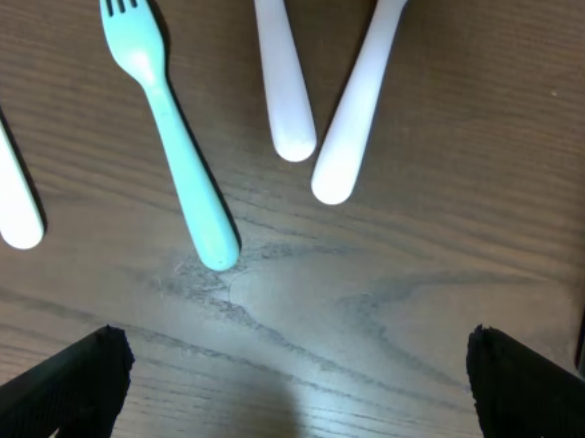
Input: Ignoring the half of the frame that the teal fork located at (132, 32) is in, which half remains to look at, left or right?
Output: right
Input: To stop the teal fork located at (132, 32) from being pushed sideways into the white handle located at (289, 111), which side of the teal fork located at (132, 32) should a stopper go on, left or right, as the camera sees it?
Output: right
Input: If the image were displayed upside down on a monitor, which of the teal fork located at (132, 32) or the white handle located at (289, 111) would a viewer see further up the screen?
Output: the white handle
